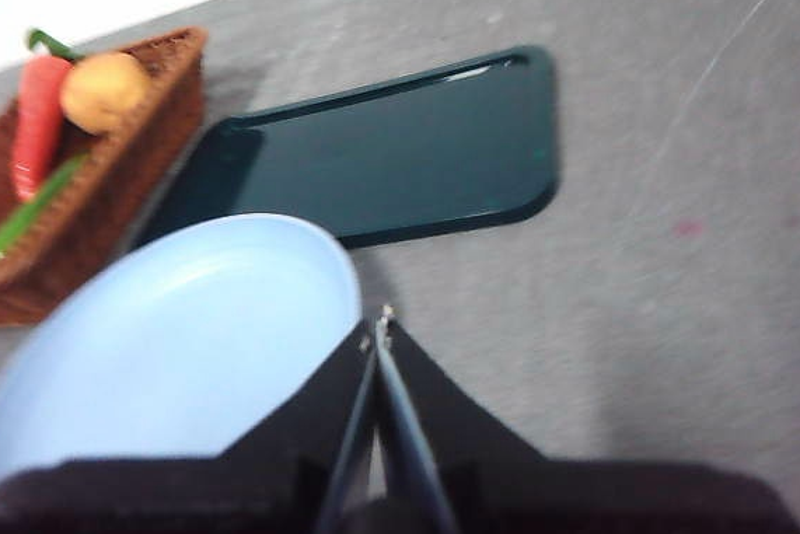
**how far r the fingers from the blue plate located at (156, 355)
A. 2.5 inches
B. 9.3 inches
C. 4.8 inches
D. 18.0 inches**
B

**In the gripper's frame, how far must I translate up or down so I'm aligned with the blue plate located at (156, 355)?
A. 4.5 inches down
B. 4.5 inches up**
A

